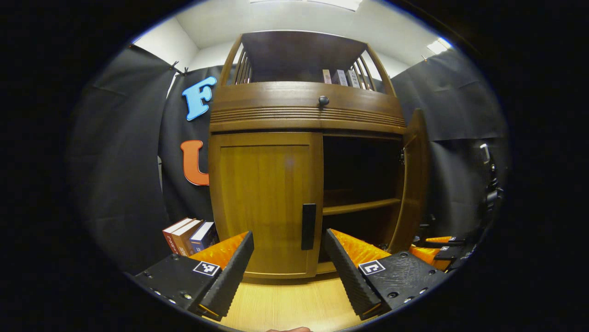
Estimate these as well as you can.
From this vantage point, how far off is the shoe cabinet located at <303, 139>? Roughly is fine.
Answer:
0.32 m
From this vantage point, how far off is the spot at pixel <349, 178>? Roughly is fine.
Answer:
0.62 m
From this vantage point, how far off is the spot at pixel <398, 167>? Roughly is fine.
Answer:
0.37 m
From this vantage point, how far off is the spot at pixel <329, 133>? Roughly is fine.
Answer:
0.33 m
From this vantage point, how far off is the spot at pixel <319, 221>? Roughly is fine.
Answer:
0.34 m
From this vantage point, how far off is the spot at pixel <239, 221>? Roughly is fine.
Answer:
0.32 m
